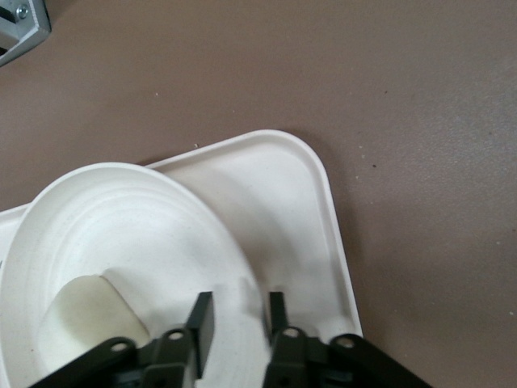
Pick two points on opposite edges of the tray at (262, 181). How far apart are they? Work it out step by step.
Physical size ≈ 6.1 cm
Edge pixels: (246, 257), (328, 183)
Size in the image = √((328 - 246)² + (257 - 183)²) = 110 px
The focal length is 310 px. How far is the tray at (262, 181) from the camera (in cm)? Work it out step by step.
Depth = focal length · physical size / size in the image = 310 · 6.1 / 110 = 17.2 cm
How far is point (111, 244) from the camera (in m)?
0.197
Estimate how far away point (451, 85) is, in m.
0.151
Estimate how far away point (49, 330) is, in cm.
16.0
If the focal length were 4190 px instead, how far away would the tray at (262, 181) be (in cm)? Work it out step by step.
Depth = focal length · physical size / size in the image = 4190 · 6.1 / 110 = 232.4 cm
